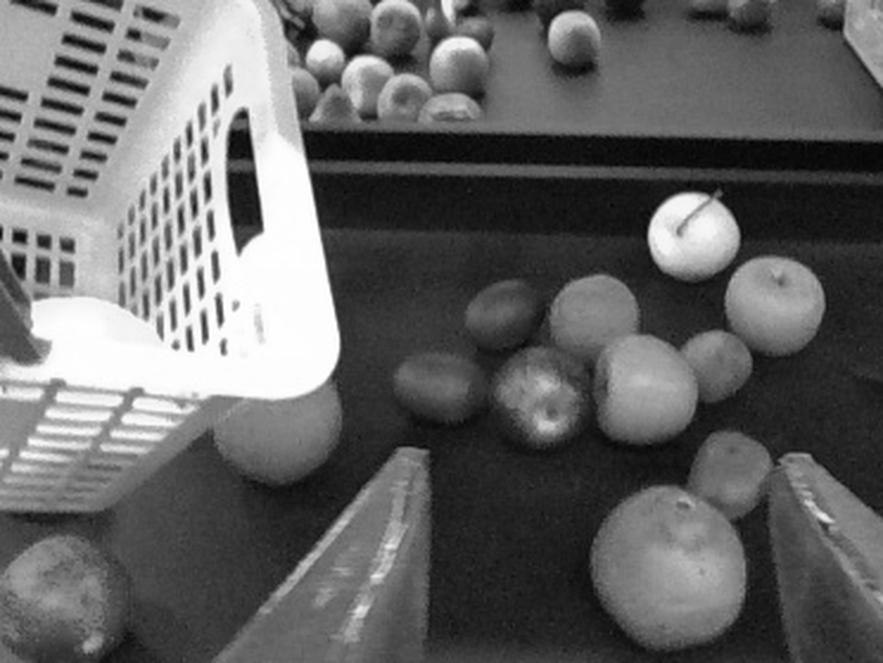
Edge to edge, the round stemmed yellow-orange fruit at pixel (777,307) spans 8.7cm.
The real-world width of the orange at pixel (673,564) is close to 10.1cm.
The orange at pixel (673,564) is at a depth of 56.4cm.
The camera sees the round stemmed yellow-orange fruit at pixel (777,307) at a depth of 83.5cm.
